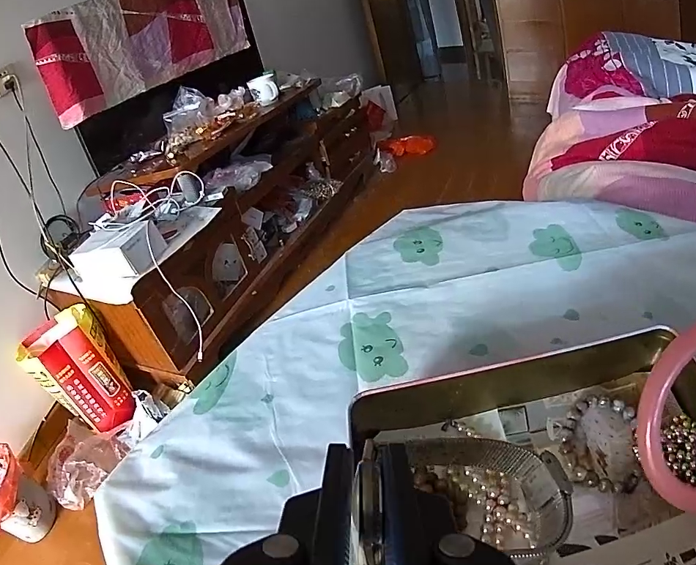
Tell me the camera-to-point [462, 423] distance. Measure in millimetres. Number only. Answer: 249
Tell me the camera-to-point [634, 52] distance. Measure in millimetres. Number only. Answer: 1005
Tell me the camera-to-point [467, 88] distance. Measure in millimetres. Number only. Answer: 3428
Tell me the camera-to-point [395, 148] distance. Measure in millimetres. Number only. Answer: 2274
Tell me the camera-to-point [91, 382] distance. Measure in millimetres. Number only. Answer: 1065
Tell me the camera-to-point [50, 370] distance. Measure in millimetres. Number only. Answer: 993
